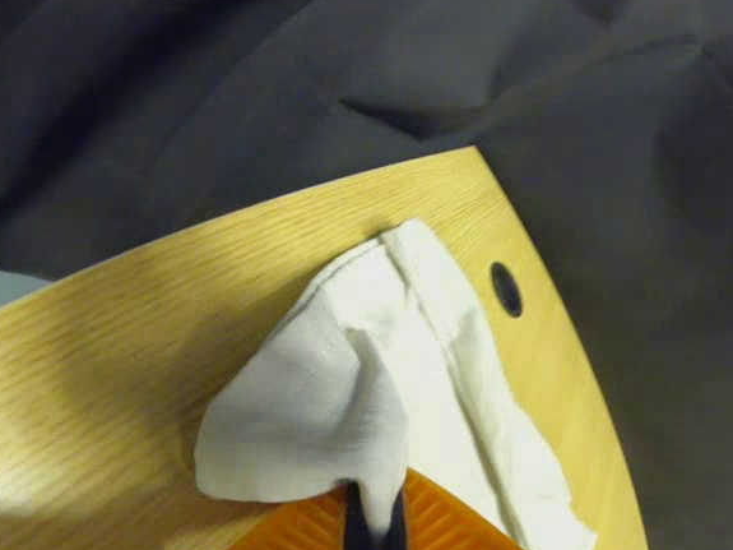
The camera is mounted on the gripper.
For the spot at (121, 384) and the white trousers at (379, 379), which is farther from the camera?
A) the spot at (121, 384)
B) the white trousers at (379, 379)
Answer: B
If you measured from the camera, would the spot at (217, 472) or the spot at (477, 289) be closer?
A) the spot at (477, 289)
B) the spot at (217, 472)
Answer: B
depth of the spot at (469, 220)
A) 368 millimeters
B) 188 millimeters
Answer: A
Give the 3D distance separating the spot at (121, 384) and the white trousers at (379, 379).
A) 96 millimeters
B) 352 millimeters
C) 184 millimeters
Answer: A
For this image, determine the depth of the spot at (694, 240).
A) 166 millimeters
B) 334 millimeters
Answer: B
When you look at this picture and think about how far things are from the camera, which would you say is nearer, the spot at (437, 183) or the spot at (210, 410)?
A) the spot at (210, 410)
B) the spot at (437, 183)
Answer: A
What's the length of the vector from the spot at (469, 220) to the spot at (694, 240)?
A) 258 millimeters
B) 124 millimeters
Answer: A
